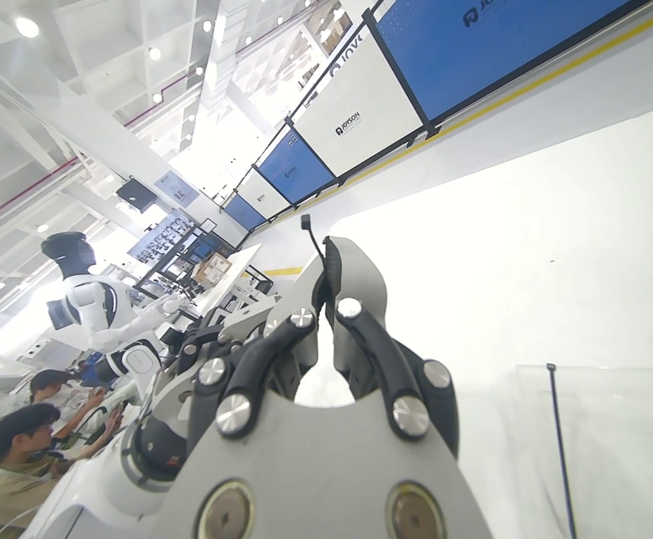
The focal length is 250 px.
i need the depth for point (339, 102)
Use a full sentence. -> Point (339, 102) sits 8ft from the camera.
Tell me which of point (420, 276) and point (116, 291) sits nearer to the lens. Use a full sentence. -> Depth-wise, of point (420, 276) and point (116, 291), the nearer is point (420, 276).
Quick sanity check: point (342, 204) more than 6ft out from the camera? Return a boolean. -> True
